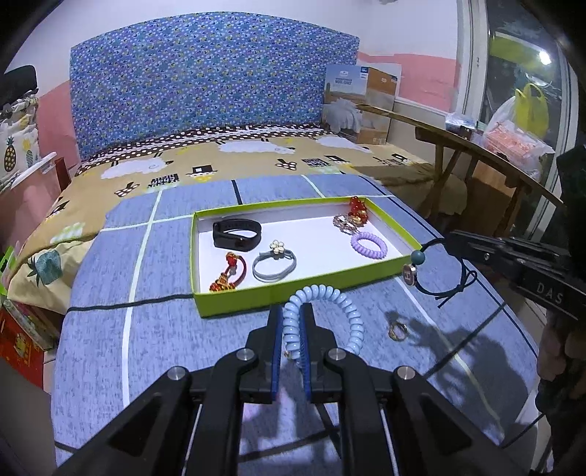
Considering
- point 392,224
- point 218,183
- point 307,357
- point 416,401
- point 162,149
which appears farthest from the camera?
point 162,149

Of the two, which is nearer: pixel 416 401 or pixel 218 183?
pixel 416 401

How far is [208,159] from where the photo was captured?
78.5 centimetres

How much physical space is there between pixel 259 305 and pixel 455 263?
1.035 ft

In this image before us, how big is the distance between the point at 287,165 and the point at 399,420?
807 millimetres

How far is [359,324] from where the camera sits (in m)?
0.14

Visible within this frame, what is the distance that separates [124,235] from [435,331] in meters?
0.44

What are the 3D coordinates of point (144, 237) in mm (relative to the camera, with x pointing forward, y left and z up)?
(287, 218, 22)

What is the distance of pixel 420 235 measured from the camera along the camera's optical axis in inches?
13.64

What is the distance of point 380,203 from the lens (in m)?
0.42

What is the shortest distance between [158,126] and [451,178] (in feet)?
5.46

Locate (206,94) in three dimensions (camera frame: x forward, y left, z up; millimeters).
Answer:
(1036, 496, 941)

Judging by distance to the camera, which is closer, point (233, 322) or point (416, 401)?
point (416, 401)

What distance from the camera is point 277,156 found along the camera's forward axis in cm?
85.5

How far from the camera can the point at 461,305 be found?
0.23 meters

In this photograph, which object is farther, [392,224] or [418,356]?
[392,224]

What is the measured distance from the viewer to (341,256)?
0.942ft

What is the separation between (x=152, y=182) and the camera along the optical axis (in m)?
0.59

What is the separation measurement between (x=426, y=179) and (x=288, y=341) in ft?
3.20

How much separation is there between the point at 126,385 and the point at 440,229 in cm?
132.2

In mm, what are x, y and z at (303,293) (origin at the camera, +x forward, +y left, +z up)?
(135, -8, -25)

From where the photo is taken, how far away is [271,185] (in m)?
0.44

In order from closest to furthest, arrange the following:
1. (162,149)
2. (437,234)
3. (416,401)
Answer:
1. (416,401)
2. (437,234)
3. (162,149)
